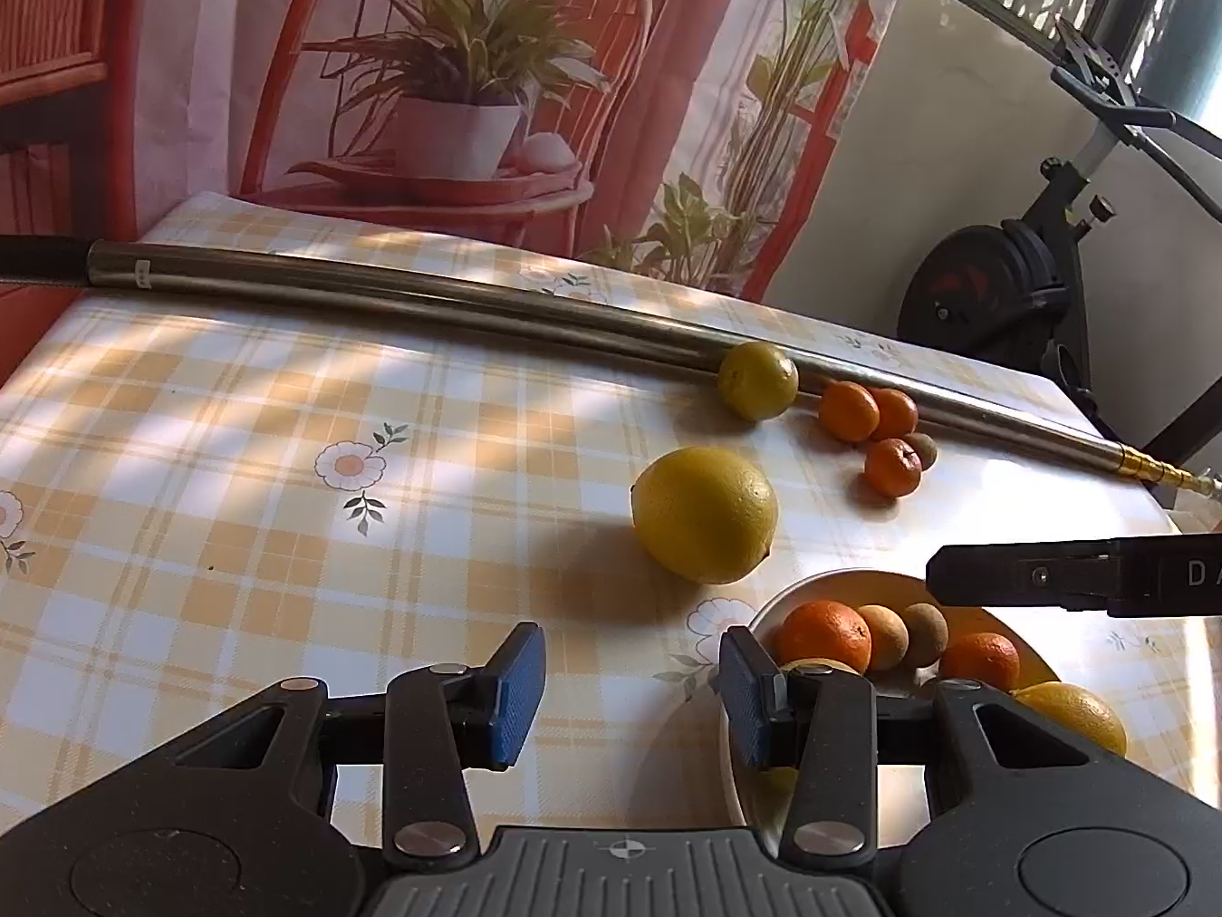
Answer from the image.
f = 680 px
From the camera's view, can you rule out the smaller yellow-green fruit @ (756, 380) being to the left of the exercise bike @ (1048, 274)?
=> no
With col = 1 - int(2 * x / width), which index would the exercise bike @ (1048, 274) get, column 0 or column 1?
=> column 0
